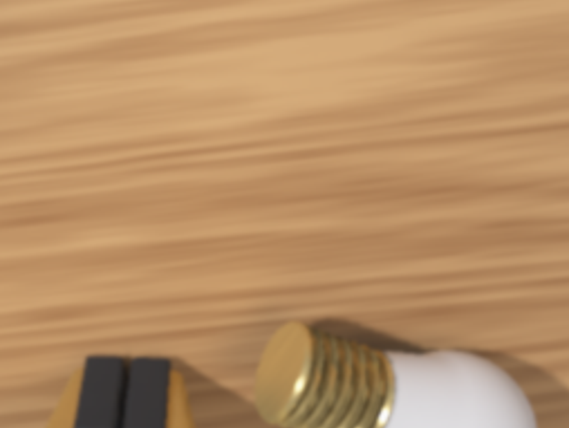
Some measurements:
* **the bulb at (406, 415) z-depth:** 4.6 inches.
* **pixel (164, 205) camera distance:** 4.4 inches.
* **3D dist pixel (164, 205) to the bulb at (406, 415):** 1.6 inches.
